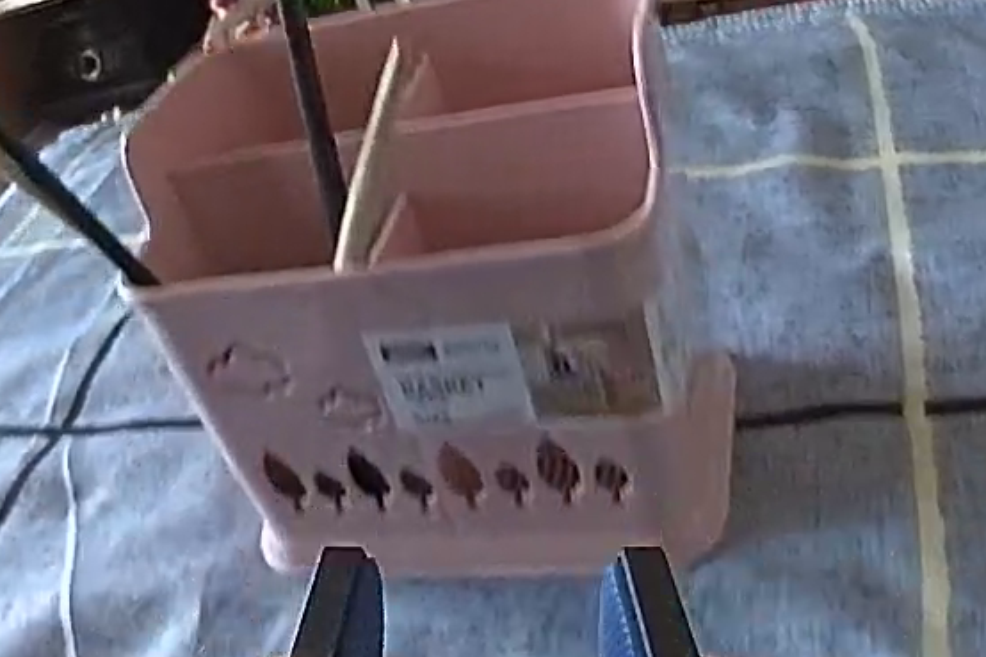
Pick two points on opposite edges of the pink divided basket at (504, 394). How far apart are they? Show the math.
Actual span ≈ 17.2 cm
Opposite edges: (368, 13), (481, 574)
Apparent span = √((481 − 368)² + (574 − 13)²) = 572 px
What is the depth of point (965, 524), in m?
0.275
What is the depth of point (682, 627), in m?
0.106
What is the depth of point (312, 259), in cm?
31.5
